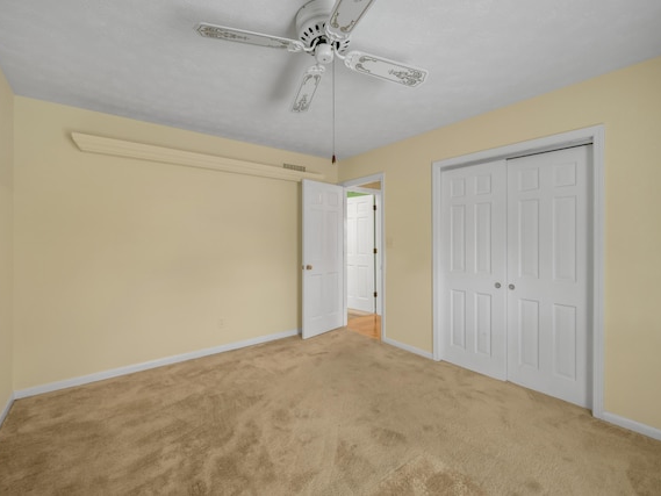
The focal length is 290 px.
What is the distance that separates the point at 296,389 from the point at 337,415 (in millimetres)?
525

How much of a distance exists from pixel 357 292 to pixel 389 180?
2577mm

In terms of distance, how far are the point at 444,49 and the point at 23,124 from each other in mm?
3446

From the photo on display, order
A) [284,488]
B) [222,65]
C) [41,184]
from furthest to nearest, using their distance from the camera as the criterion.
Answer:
[41,184] > [222,65] > [284,488]

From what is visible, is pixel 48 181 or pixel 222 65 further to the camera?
pixel 48 181

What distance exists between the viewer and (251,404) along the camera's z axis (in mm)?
2377

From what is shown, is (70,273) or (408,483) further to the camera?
(70,273)

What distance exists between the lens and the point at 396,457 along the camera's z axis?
1818 mm

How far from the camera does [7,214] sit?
7.41 ft

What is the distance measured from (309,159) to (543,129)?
2773mm

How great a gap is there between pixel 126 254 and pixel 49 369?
3.85 feet

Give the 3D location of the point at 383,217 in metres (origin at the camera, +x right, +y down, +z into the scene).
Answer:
(0.69, -0.40, 3.83)

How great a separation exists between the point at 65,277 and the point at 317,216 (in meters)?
2.80

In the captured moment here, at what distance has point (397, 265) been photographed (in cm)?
370

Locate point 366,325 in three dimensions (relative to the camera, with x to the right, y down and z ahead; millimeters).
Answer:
(565, 1240, 4641)

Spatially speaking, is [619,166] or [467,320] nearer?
[619,166]

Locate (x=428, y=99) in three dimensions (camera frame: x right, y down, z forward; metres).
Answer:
(0.85, -1.31, 2.58)

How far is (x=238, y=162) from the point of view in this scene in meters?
3.45

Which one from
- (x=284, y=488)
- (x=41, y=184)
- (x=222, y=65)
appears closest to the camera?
(x=284, y=488)

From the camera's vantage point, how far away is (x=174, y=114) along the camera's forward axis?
2839 millimetres

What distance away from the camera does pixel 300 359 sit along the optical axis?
330 cm

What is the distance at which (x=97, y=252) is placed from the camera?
8.96 ft

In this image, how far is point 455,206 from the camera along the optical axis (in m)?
3.19
